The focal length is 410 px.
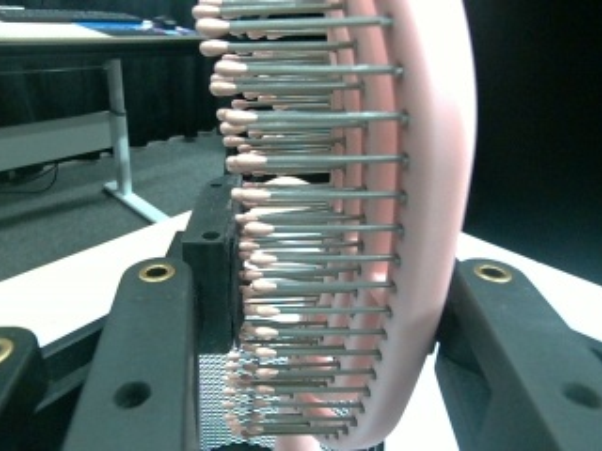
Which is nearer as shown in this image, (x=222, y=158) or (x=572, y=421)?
(x=572, y=421)

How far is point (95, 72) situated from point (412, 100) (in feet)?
6.590

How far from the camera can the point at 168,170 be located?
205.4cm

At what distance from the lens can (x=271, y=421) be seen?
0.101 metres

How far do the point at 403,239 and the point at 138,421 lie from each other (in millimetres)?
49

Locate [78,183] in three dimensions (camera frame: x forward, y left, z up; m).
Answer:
(1.826, 1.035, 0.196)

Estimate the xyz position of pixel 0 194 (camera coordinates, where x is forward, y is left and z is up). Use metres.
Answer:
(1.661, 1.289, 0.133)

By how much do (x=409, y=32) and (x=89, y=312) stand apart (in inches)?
13.21

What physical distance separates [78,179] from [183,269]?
81.62 inches

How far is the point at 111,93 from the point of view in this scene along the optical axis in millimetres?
1521

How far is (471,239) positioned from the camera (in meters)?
0.485

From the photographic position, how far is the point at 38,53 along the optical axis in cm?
85.9

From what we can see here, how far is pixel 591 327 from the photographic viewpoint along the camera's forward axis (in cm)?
37.1

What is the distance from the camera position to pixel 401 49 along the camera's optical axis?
63 millimetres

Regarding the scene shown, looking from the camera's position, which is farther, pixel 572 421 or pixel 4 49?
pixel 4 49

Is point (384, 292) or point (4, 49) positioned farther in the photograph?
point (4, 49)

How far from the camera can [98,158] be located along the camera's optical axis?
2.018 m
